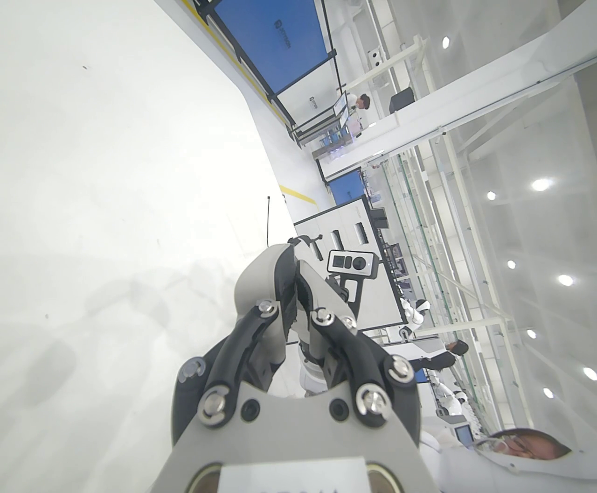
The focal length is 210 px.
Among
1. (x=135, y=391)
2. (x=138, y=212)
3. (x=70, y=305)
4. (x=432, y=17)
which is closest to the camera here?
(x=70, y=305)

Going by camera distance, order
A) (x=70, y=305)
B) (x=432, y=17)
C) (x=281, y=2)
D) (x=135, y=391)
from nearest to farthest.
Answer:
(x=70, y=305) → (x=135, y=391) → (x=281, y=2) → (x=432, y=17)

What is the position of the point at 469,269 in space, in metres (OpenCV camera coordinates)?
(3.030, 0.338, 3.534)

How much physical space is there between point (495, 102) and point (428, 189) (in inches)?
60.92

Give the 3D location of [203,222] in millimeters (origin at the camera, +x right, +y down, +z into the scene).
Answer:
(-121, -36, 283)

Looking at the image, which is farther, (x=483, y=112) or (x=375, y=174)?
(x=375, y=174)

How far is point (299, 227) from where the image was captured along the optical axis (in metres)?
1.022

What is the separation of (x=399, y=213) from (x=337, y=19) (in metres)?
3.362

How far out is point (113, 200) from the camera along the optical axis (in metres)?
0.185

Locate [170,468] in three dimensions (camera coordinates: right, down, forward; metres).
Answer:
(-0.030, 0.053, 0.050)

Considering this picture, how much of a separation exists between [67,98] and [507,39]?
4.129 meters

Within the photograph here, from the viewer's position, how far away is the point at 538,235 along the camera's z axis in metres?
2.732

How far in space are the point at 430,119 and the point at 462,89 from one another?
38.3 centimetres

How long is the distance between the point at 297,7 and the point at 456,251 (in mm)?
4037

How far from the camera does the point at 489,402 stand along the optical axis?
3806mm

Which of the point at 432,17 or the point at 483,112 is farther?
the point at 432,17

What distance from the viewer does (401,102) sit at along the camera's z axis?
9.165ft

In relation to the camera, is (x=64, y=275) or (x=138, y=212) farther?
(x=138, y=212)

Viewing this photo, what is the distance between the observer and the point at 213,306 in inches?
10.06

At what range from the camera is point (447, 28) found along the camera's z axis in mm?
2937

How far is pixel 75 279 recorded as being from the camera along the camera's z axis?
148 millimetres

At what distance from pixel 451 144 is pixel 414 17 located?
6.766 ft

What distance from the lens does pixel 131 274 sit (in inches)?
7.22
